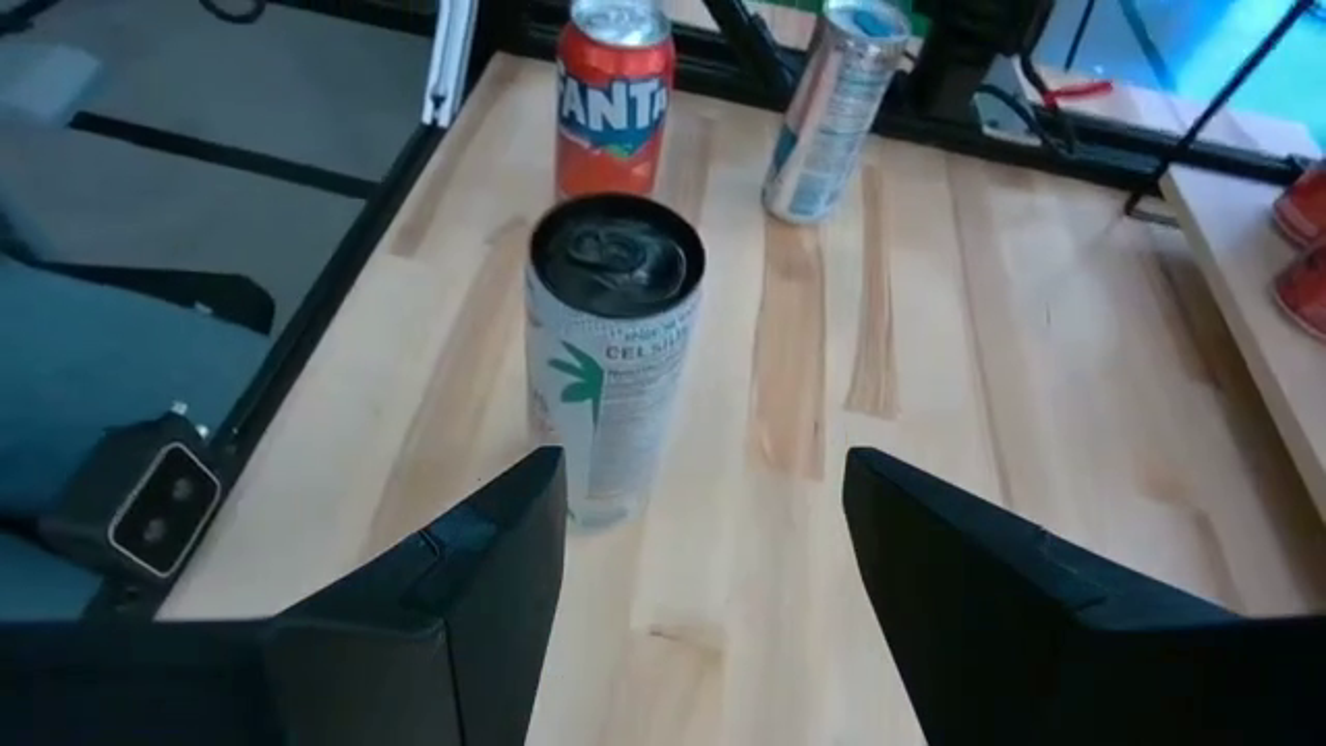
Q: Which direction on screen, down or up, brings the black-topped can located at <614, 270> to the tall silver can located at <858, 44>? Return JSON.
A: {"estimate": "up"}
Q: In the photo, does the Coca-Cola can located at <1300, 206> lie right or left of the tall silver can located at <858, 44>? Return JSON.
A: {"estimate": "right"}
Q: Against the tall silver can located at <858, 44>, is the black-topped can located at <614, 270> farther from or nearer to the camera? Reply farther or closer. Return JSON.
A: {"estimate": "closer"}
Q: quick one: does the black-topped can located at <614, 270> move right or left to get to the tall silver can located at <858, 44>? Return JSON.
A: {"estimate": "right"}
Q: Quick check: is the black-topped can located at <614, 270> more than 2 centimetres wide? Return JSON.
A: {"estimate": true}
